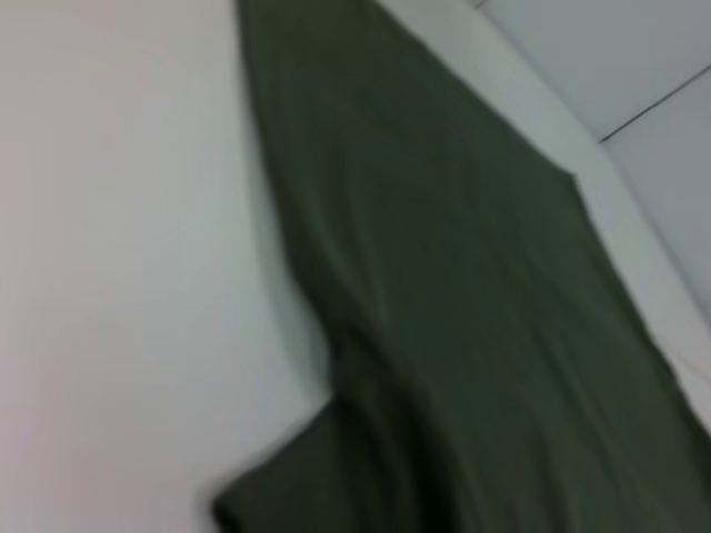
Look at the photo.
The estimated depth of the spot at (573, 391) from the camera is 43.3 centimeters.
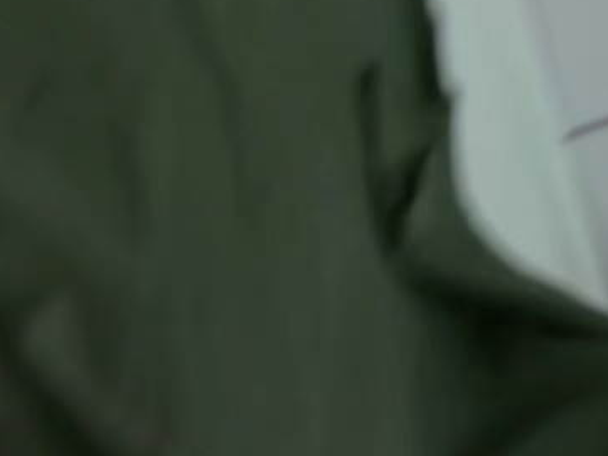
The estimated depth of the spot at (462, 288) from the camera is 52.3 centimeters.
